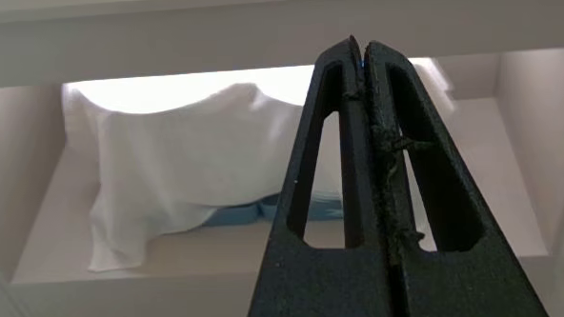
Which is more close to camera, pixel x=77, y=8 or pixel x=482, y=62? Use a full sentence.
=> In the comparison between pixel x=77, y=8 and pixel x=482, y=62, the closer to the camera is pixel x=77, y=8.
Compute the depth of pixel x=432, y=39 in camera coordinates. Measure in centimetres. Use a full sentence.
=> Pixel x=432, y=39 is at a depth of 60.2 cm.
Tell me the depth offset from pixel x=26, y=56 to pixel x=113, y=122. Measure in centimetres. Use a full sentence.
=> From the viewpoint, pixel x=113, y=122 is farther than pixel x=26, y=56 by approximately 23.3 cm.
